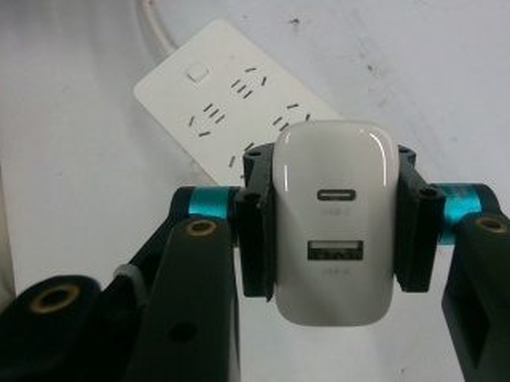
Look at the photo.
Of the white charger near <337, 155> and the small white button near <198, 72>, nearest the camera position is the white charger.
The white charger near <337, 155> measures 3.2 cm across.
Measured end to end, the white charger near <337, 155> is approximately 5.8 cm.
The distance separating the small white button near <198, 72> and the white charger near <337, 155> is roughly 18.2 cm.
